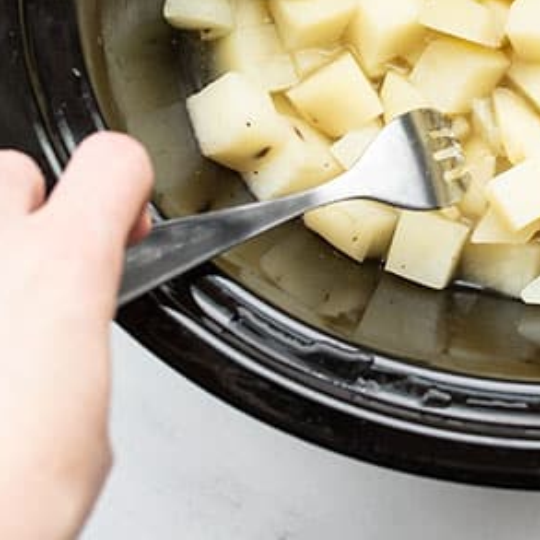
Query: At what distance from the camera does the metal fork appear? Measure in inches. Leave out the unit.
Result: 27.9
